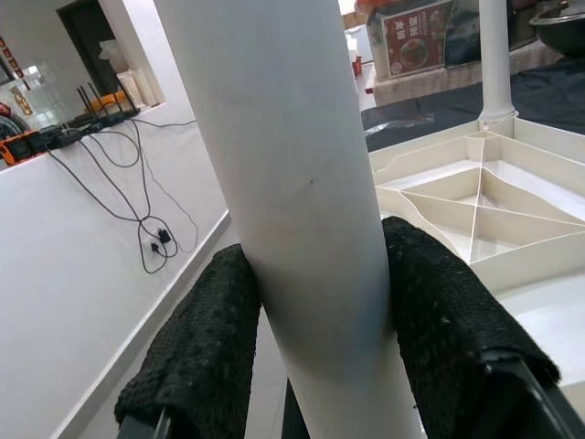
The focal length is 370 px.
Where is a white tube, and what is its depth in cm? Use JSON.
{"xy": [265, 68], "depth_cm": 6.3}
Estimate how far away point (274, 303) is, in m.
0.09
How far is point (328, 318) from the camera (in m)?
0.08
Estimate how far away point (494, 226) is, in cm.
32.0
